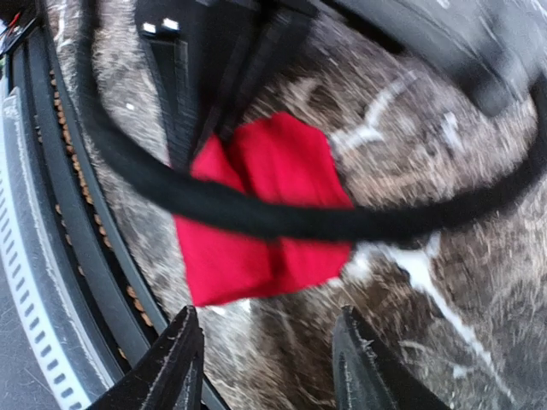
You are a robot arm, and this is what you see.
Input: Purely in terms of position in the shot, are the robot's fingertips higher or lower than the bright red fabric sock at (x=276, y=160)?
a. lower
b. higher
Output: a. lower
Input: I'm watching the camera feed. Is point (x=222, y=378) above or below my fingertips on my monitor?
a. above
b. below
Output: b. below
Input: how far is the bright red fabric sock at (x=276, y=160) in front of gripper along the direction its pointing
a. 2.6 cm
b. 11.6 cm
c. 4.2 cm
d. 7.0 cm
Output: d. 7.0 cm
